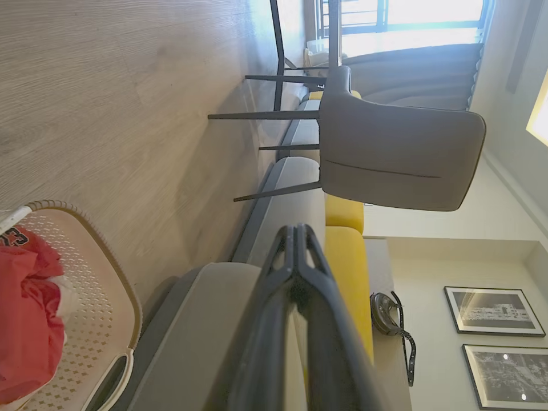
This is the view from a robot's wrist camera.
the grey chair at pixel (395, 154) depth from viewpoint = 928 mm
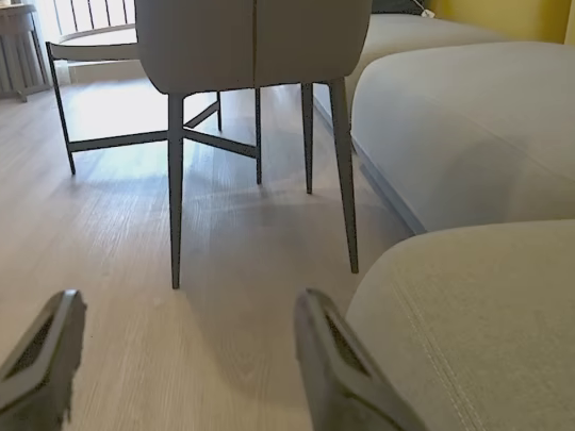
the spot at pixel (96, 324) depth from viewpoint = 985 mm
